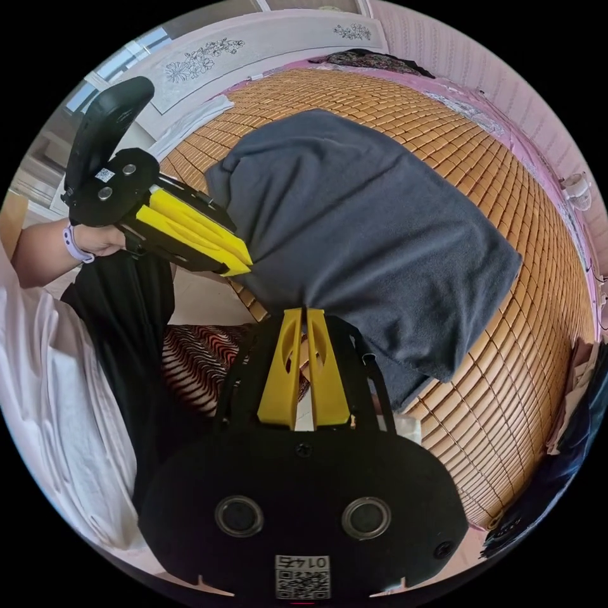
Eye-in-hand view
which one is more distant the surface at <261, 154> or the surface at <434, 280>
The surface at <261, 154>
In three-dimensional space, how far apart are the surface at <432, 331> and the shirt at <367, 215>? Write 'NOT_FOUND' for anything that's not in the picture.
0.147 metres
